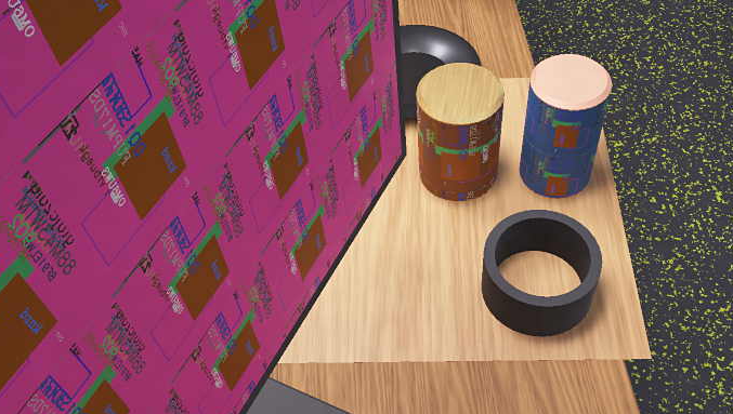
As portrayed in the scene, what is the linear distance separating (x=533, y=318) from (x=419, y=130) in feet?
0.62

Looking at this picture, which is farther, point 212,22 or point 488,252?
point 488,252

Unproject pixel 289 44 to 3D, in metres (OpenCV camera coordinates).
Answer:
(-0.036, -0.077, 0.362)

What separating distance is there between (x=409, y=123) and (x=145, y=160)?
0.50 meters

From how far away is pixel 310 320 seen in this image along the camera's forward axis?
63.8cm

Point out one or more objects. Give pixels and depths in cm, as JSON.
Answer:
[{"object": "can", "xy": [563, 124], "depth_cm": 61.6}]

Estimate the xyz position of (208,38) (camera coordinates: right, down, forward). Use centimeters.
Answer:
(-6.2, -6.6, 30.3)

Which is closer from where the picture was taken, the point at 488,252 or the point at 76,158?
the point at 76,158

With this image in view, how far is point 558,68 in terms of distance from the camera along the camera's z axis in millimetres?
626

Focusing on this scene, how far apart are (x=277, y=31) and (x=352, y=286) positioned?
13.45 inches

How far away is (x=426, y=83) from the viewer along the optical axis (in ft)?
2.11

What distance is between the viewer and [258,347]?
17.33 inches

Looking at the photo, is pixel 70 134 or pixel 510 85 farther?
pixel 510 85

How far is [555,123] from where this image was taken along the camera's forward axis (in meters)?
0.62

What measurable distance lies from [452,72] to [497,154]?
3.34 inches

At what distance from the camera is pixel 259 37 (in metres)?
0.34

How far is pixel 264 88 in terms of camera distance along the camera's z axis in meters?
0.35

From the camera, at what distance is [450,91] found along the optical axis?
25.04 inches
